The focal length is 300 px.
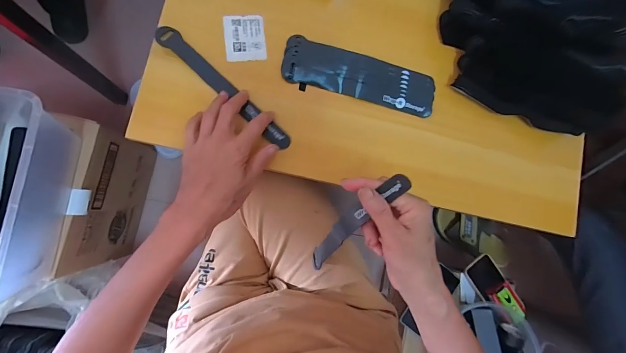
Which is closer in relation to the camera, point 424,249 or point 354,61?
point 424,249

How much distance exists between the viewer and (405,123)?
401mm

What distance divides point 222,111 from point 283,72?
0.10 m

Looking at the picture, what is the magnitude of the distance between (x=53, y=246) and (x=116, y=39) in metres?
0.63

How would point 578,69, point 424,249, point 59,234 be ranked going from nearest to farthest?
1. point 424,249
2. point 578,69
3. point 59,234

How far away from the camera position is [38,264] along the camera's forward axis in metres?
0.47

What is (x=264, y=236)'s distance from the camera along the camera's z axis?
0.42 meters

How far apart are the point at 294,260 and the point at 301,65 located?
25.7 cm

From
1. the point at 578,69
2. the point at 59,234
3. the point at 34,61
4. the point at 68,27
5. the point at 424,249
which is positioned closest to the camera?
the point at 424,249

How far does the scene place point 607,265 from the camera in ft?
1.91

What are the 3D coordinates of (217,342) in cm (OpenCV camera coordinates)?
(-10.9, 18.9, 34.5)

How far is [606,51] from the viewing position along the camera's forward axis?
0.38 metres

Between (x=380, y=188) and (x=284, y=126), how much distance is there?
150 millimetres

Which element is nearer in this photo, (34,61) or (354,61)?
(354,61)

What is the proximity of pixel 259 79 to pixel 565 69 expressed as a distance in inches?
15.13

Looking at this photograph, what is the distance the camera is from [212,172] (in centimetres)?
29.7

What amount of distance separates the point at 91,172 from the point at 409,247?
1.879 ft

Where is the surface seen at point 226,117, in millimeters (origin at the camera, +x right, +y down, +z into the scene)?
(-93, -63, 322)

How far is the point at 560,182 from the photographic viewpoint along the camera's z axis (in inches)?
17.39

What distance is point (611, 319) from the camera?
58.5cm

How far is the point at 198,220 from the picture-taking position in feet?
0.93

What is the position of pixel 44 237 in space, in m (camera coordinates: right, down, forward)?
(-0.416, 0.095, 0.469)

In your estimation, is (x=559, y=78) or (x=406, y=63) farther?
(x=406, y=63)
